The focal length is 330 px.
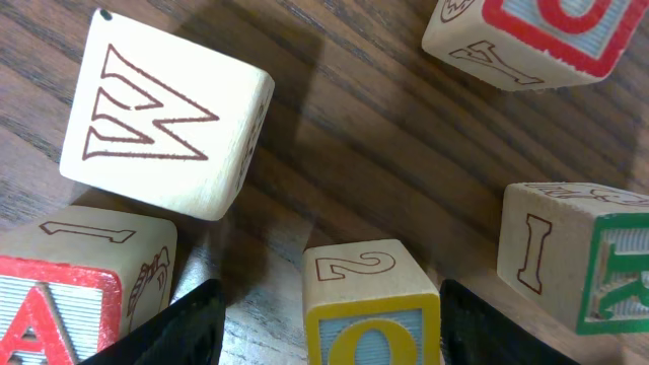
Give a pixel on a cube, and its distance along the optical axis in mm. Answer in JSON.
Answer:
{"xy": [61, 303], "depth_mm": 62}

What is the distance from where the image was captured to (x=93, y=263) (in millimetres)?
65

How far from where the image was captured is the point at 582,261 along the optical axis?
0.239 feet

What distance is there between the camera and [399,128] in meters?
0.09

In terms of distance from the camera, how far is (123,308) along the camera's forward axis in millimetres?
64

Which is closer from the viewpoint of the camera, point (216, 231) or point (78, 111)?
point (78, 111)

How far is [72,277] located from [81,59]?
0.177 ft

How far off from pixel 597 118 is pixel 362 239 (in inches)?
3.07

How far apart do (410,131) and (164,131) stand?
0.06m

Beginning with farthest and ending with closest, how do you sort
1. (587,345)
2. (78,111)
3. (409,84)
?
1. (587,345)
2. (409,84)
3. (78,111)

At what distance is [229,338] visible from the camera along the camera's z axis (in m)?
0.10

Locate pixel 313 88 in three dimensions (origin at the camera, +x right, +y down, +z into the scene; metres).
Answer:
(-0.003, -0.025, 0.087)

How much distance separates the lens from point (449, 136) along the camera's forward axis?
0.09 m

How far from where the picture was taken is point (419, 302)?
2.71 inches

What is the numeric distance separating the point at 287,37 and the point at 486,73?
0.05 meters

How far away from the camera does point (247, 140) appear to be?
0.06 m

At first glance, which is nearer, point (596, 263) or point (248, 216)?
point (596, 263)

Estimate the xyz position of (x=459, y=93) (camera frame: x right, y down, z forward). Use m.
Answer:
(0.037, -0.025, 0.091)
